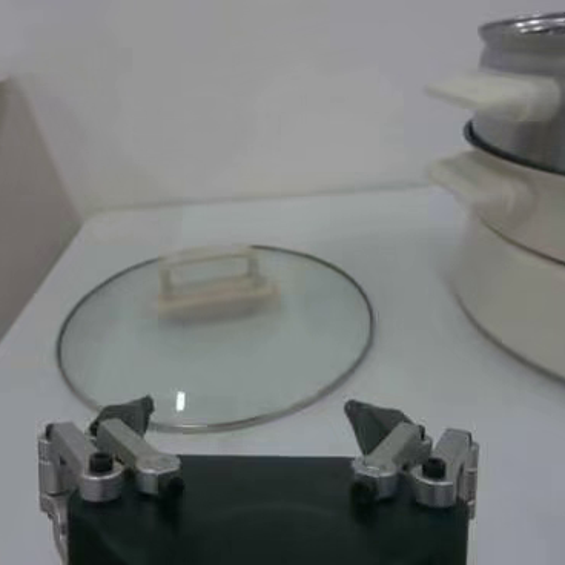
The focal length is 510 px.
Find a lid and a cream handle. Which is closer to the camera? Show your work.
Lid: pixel (226, 330), depth ≈ 44.5 cm
Cream handle: pixel (510, 97), depth ≈ 28.7 cm
Comparison: 28.7 < 44.5
Answer: cream handle
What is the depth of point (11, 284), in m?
0.801
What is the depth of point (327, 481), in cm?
15.0
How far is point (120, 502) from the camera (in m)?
0.143
